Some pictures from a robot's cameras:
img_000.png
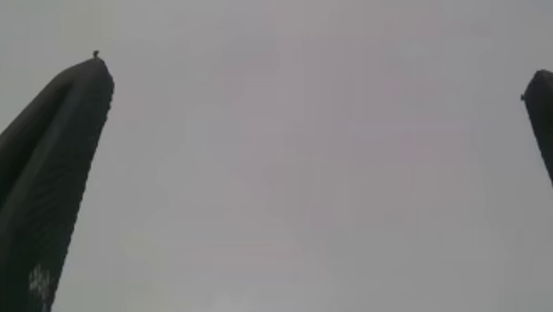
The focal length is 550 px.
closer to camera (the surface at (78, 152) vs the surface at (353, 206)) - The surface at (78, 152)
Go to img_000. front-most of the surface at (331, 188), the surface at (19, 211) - The surface at (19, 211)
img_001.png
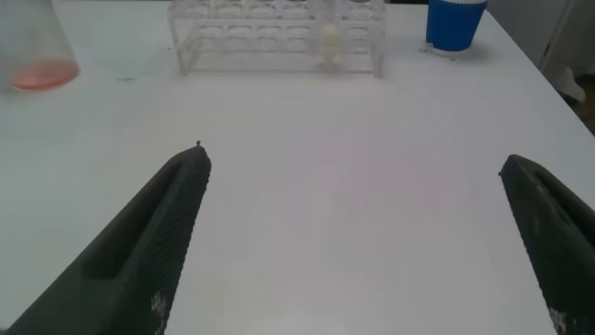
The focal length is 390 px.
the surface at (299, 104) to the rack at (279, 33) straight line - 4 in
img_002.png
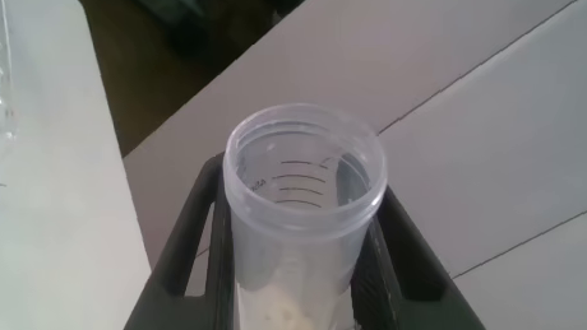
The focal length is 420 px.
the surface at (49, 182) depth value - 14 in
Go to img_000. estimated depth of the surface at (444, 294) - 10 in
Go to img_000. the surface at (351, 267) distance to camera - 10 in
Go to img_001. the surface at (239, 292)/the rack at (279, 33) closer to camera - The surface at (239, 292)
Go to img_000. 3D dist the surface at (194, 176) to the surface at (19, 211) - 8 in
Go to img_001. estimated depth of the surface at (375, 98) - 16 in
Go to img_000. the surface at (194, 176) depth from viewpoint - 11 in
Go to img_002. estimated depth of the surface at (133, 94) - 89 in
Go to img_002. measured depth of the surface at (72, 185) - 15 in
